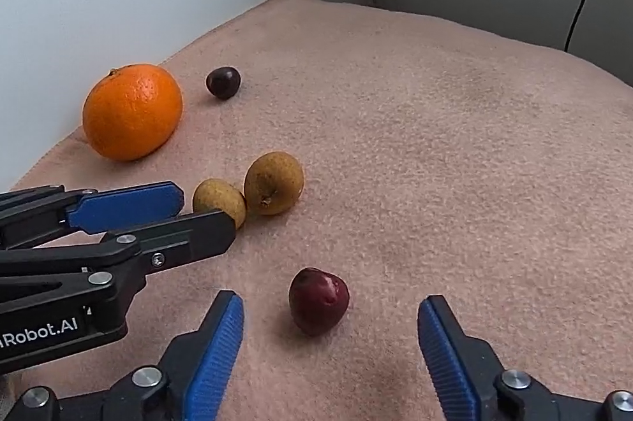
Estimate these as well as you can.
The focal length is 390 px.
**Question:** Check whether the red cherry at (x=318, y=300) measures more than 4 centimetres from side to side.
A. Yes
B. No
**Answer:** B

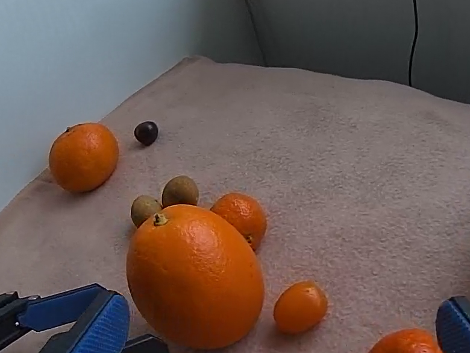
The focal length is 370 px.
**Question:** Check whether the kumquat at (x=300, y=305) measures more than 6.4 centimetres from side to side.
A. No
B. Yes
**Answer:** A

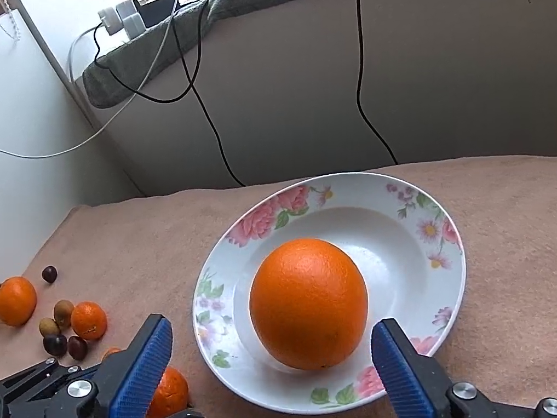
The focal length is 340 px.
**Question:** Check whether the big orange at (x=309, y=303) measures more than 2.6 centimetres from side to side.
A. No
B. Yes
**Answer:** B

